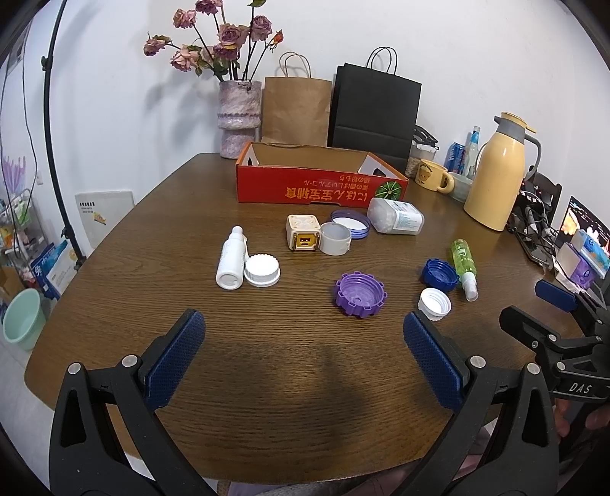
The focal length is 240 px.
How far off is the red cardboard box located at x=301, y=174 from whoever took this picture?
around 39.1cm

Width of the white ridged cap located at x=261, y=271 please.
around 3.8cm

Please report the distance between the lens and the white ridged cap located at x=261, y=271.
around 24.7cm

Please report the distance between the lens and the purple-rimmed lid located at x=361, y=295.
around 23.9cm

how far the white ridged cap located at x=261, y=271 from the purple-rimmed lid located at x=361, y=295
around 10.9cm

